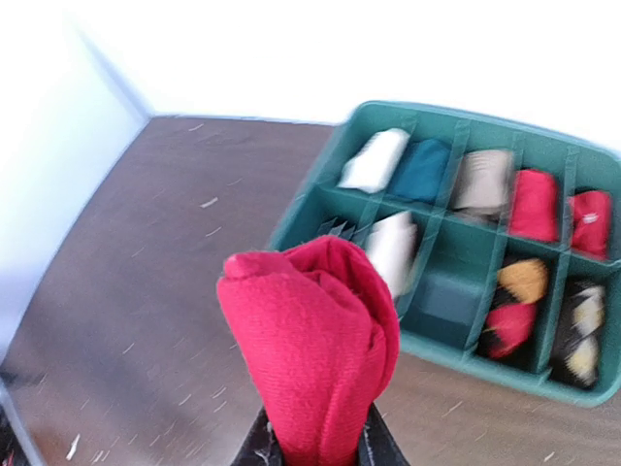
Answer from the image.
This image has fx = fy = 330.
> what is distance of the spot at column 124, row 389 to the camera
Report lengths in cm. Tell me briefly.
Around 34.2 cm.
> Work out whether the spot at column 541, row 259 or the spot at column 284, row 308 is the more distant one. Answer in a sentence.
The spot at column 541, row 259 is more distant.
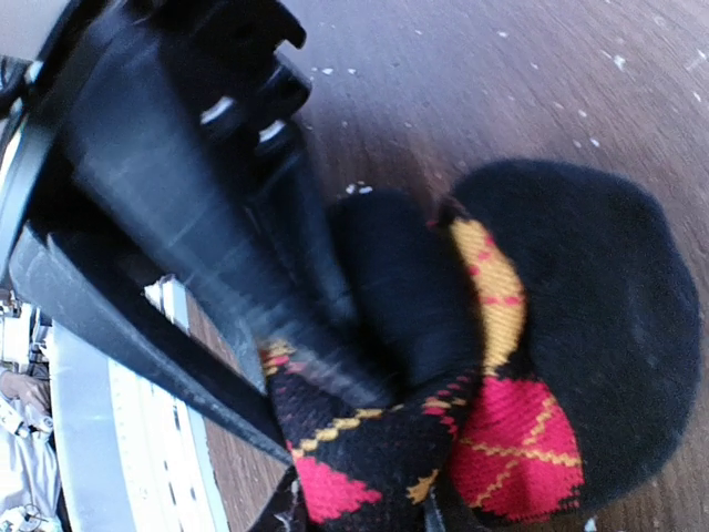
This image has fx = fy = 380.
> what is distance of the spot at column 320, row 325 to the camera
Report lengths in cm. Tell me briefly.
Around 6.4 cm.
> Work out whether the spot at column 537, row 391 or the spot at column 442, row 184 is the more distant one. Answer in a sentence.
The spot at column 442, row 184 is more distant.
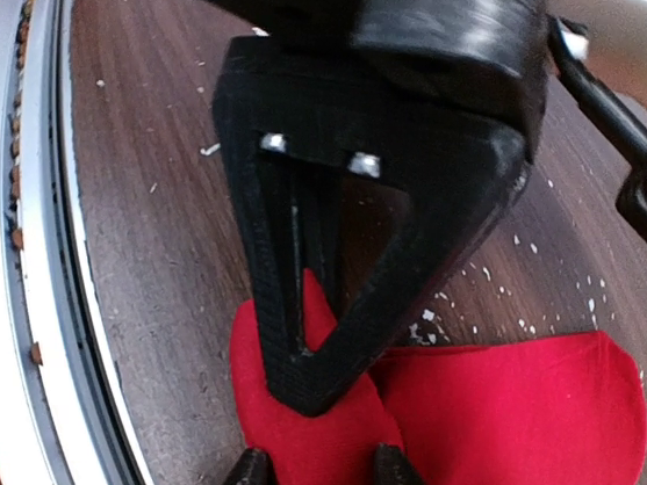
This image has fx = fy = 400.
> what is distance of the spot at column 632, row 262 to the camera
Report lengths in cm. Tell me briefly.
Around 16.5 cm.
> Work out whether the spot at column 467, row 405 or the spot at column 562, row 34 is the more distant one. Answer in a sentence.
The spot at column 467, row 405 is more distant.
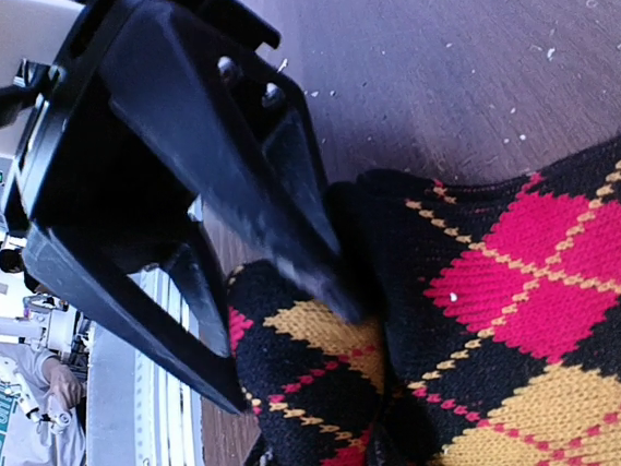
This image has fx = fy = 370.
> what is distance of the spot at column 118, row 16 to the camera
Report lengths in cm. Tell me briefly.
Around 6.3 cm.
> Work out whether the spot at column 0, row 295 or the spot at column 199, row 163 is the more distant one. Answer in a sentence.
The spot at column 0, row 295 is more distant.
